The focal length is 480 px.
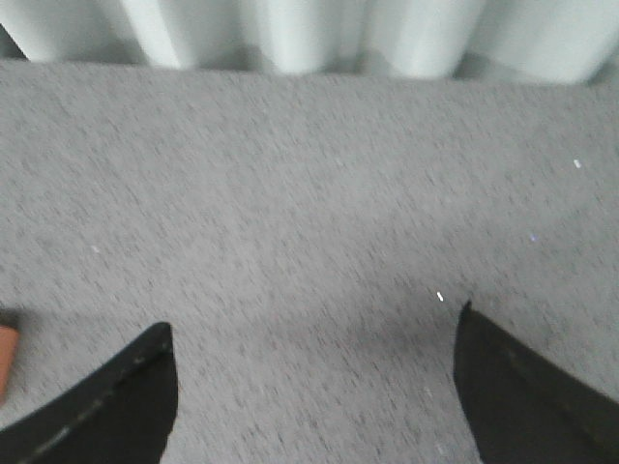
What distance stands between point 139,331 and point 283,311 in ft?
0.375

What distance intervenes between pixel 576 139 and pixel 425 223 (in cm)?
17.2

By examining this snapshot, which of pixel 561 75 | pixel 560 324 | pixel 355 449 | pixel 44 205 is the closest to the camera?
pixel 355 449

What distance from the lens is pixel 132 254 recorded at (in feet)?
1.322

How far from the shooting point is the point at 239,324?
0.381 m

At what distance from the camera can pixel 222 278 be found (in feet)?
1.297

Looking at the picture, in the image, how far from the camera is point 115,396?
3.22 inches

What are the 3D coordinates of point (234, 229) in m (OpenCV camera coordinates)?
(-0.062, 0.008, 0.412)

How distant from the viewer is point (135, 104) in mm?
462

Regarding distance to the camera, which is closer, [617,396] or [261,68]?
[617,396]

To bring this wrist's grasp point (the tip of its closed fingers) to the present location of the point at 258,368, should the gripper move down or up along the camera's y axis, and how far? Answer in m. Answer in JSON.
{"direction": "down", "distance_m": 0.082}

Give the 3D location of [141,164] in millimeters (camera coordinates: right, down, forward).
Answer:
(-150, -51, 436)

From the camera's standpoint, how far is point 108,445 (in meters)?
0.079

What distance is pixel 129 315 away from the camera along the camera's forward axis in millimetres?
383

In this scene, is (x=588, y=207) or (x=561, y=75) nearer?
(x=588, y=207)

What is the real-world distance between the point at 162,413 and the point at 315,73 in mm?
422

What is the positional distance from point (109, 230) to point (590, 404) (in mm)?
400

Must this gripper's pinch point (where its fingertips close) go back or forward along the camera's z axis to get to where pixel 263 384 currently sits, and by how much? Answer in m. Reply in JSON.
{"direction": "forward", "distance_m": 0.247}

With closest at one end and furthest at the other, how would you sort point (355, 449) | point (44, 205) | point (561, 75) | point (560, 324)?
point (355, 449) → point (560, 324) → point (44, 205) → point (561, 75)

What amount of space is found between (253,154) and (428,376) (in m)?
0.242

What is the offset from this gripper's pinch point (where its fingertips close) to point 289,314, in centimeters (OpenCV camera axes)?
(-1.6, 4.4, 26.7)

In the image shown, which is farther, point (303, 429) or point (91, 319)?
point (91, 319)

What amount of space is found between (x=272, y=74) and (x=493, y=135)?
0.222 meters

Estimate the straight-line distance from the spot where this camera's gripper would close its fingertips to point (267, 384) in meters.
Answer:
0.266

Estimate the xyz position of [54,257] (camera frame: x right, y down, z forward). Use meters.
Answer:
(-0.211, 0.031, 0.402)

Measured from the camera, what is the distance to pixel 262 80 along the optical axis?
0.474 metres

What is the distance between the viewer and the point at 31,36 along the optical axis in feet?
1.523
